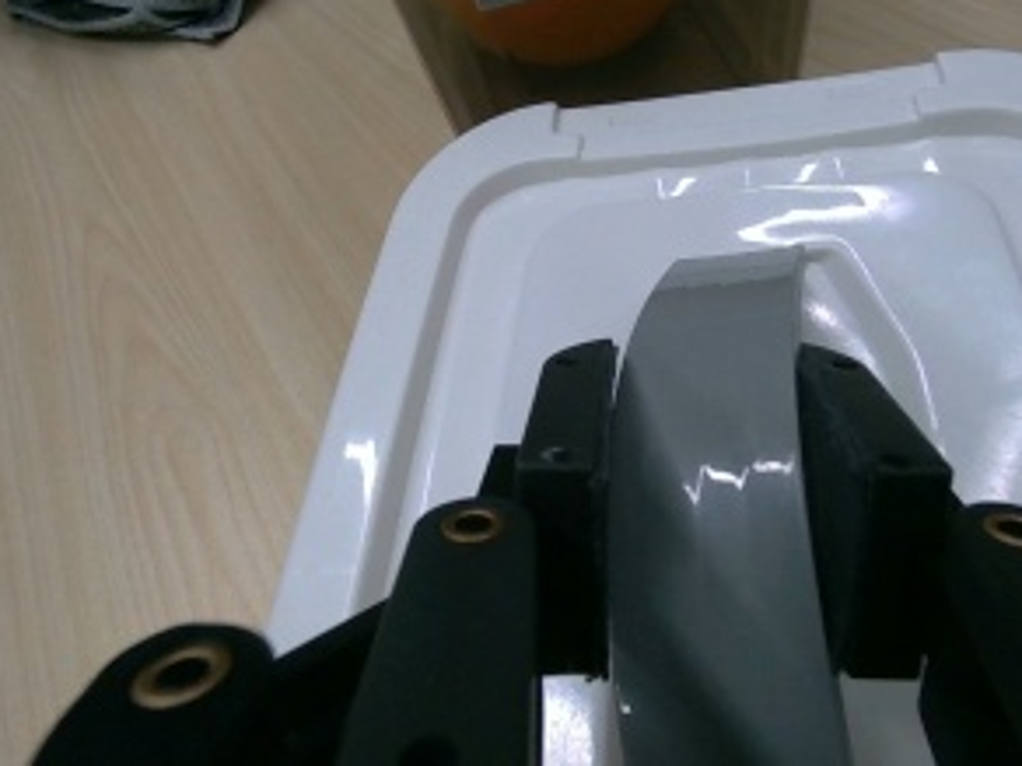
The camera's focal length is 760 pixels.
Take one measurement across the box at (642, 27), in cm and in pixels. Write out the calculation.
Physical size ≈ 13.0 cm
Opposite edges: (407, 27), (803, 27)
Size in pixels = 803 - 407 = 396 px
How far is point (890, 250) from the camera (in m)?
0.144
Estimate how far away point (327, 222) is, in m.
0.297
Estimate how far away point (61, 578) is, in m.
0.214
